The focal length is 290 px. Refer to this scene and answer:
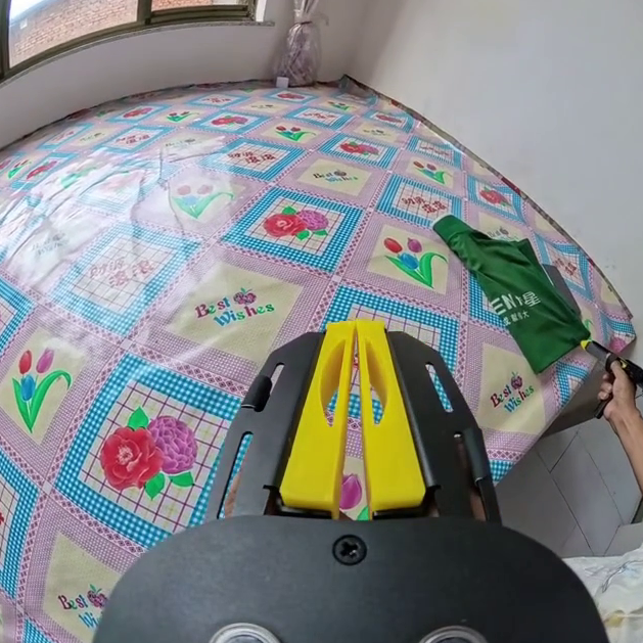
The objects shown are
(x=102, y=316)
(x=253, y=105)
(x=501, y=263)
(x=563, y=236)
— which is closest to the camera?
(x=102, y=316)

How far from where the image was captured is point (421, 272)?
604 millimetres

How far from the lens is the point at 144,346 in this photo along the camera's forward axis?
422mm

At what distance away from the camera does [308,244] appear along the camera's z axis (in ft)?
1.976

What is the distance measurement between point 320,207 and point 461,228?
1.228ft

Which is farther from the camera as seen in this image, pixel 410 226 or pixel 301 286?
pixel 410 226

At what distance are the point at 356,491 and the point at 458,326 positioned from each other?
373 millimetres

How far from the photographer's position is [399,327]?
0.499 m

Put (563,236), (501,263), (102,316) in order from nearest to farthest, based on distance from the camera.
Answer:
(102,316), (501,263), (563,236)

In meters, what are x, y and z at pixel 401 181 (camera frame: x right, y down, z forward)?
(0.245, -0.450, 0.832)

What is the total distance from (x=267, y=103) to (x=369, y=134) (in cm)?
54.0

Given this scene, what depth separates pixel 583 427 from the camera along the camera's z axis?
1.254 metres

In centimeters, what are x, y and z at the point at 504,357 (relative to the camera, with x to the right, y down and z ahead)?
(37.6, 7.3, 51.3)

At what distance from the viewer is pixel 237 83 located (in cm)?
135.7

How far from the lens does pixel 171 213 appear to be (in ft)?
1.998

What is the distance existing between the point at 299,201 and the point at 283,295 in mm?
307

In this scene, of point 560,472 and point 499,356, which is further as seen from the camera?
point 560,472

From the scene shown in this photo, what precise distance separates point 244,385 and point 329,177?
645 mm

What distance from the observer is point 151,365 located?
404 mm

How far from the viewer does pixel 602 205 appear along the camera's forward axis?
65.0 centimetres

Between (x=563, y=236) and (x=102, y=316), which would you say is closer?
(x=102, y=316)

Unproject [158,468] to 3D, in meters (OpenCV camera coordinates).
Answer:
(-0.225, 0.194, 0.327)

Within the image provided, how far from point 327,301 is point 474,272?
380 mm
